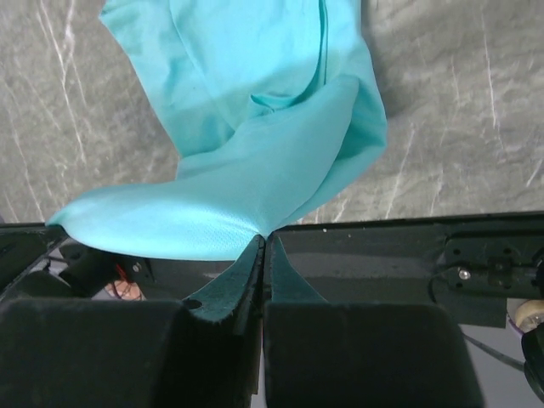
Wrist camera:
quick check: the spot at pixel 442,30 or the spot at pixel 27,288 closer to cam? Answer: spot at pixel 442,30
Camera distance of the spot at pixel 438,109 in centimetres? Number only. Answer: 27.1
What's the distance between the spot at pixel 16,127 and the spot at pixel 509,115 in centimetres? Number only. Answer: 60.9
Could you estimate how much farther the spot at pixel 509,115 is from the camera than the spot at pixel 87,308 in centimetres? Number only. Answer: 22.1
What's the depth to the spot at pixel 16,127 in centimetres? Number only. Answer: 48.4
